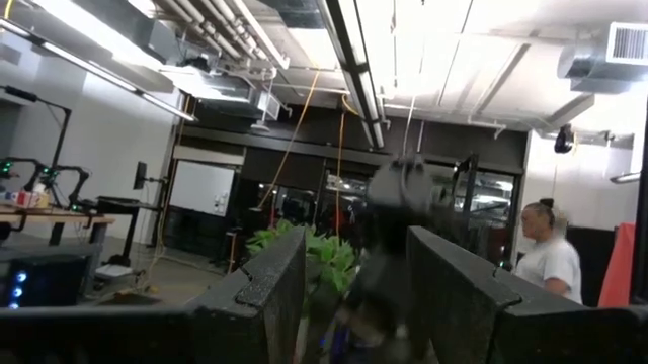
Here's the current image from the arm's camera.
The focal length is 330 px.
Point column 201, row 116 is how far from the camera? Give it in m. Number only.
5.72
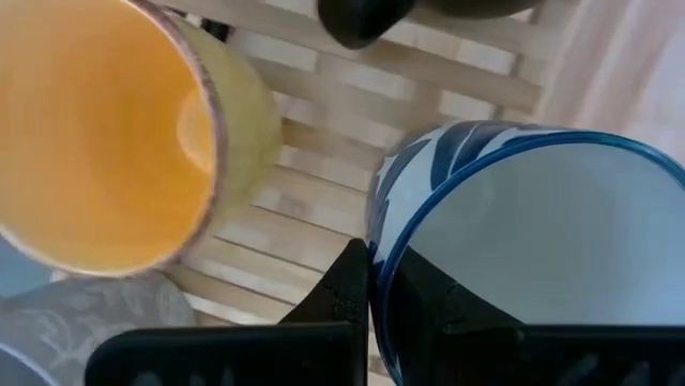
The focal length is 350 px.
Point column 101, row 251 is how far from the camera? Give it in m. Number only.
0.10
